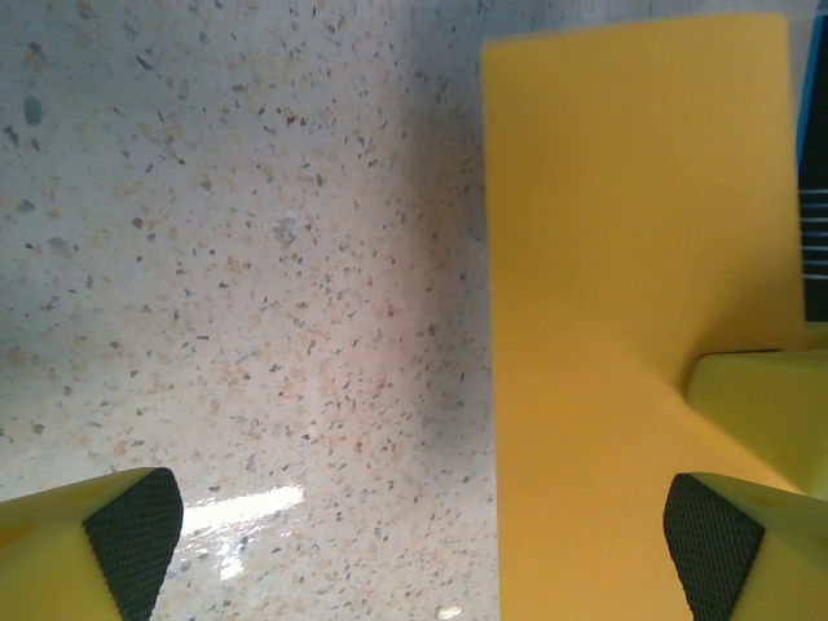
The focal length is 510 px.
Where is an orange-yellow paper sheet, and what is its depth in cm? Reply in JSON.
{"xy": [642, 186], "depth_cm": 14.0}
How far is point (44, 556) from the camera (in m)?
0.061
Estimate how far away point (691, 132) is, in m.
0.137
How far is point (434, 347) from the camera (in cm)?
19.9
